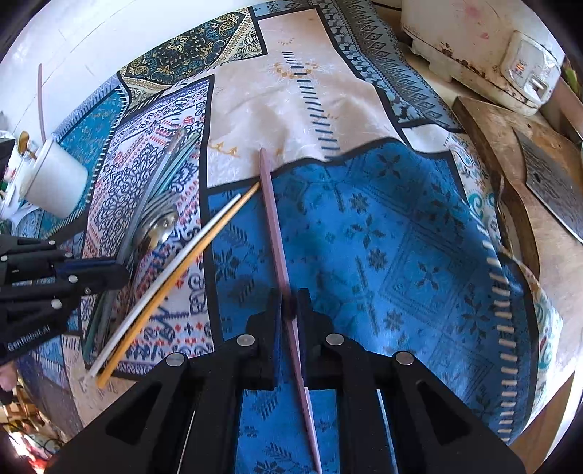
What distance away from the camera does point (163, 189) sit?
0.16 m

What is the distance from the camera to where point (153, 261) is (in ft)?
0.50

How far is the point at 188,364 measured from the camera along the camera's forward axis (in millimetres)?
64

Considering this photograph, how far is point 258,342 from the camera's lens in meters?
0.08

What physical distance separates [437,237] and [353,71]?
0.20 m

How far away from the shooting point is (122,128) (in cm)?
23.6

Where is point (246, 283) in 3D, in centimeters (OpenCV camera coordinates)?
(-2.4, 2.6, 13.6)

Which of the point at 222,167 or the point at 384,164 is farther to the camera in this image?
the point at 222,167

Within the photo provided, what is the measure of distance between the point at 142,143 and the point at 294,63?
20.2 cm

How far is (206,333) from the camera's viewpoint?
5.10 inches

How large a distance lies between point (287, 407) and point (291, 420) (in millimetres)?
10

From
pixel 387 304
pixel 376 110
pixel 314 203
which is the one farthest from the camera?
pixel 376 110

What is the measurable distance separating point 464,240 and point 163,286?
0.20m

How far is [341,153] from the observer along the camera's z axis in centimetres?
15.0

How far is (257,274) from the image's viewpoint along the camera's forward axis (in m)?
0.14

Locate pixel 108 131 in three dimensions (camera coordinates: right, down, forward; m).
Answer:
(-0.287, -0.177, 0.246)

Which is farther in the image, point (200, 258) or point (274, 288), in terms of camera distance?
point (200, 258)
